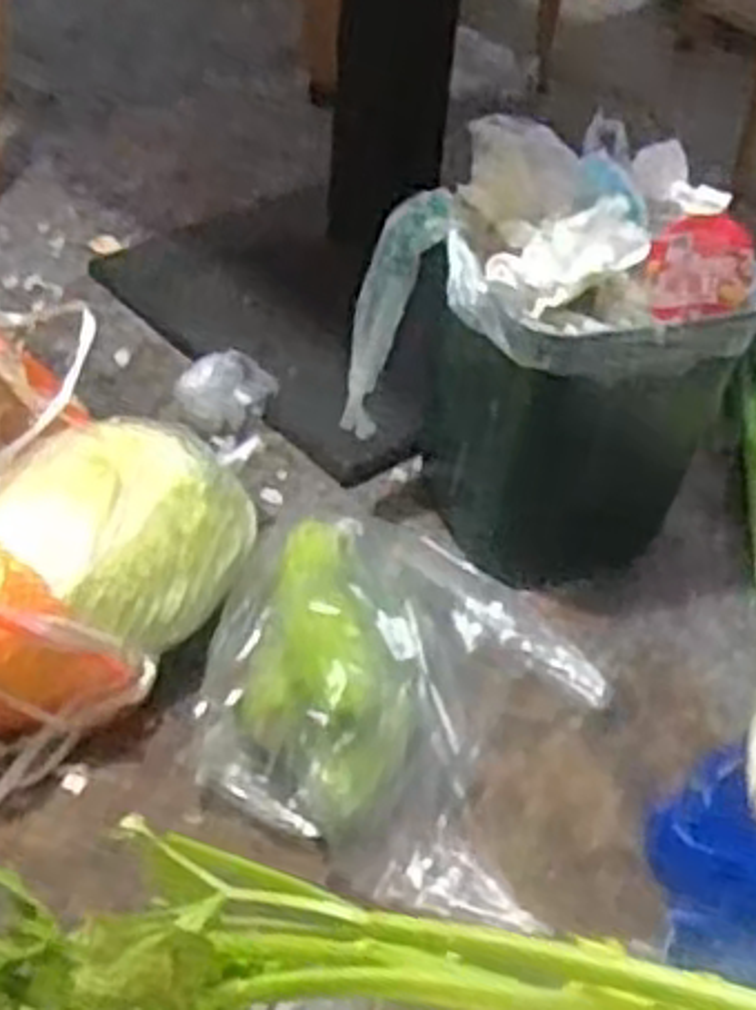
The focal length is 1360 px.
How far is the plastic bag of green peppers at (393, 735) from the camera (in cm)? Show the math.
Opposite edges: (227, 598), (608, 702)
True span ≈ 28.7 cm
Span in the image = sqrt((608 - 227)^2 + (702 - 598)^2) = 395 px
Depth = focal length * true span / span in the image = 1360 * 28.7 / 395 = 98.8 cm
